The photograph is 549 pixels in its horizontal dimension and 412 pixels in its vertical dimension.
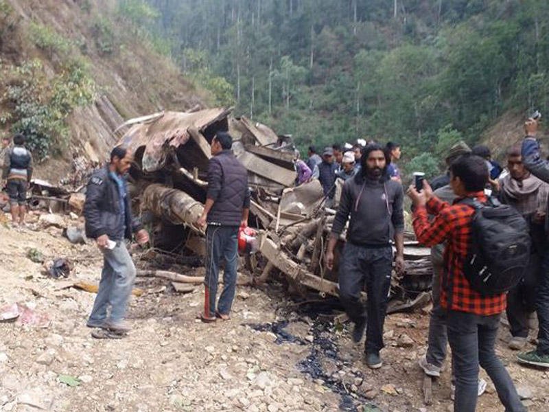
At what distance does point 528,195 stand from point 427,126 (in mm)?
30644

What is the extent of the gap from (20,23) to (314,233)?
40.4 feet

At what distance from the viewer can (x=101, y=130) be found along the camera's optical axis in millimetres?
15906

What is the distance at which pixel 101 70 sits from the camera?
2045 centimetres

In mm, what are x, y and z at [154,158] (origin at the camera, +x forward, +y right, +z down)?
(6625, -1534, -599)

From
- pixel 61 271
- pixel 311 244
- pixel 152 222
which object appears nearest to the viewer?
pixel 311 244

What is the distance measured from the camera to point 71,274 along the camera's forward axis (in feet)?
20.4

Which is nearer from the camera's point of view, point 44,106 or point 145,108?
point 44,106

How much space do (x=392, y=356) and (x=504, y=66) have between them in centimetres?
2726

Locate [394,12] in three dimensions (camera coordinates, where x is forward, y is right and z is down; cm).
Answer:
(5216, 1208, -1944)

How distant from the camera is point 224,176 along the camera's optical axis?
4.33m

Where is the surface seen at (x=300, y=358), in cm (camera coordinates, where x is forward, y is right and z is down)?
(408, 21, 119)

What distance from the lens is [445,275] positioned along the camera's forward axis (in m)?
2.91

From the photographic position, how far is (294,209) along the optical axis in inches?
258

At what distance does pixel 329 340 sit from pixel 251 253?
4.46 feet

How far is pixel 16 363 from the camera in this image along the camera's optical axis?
11.5ft

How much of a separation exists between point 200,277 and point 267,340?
5.89 feet

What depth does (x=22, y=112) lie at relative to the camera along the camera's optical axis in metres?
12.0

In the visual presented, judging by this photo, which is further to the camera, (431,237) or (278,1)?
(278,1)

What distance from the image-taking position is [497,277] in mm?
2639

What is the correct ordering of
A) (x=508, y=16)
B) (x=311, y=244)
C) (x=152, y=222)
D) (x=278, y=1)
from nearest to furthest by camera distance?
(x=311, y=244)
(x=152, y=222)
(x=508, y=16)
(x=278, y=1)

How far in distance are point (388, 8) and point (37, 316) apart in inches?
2155

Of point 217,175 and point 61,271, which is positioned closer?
point 217,175
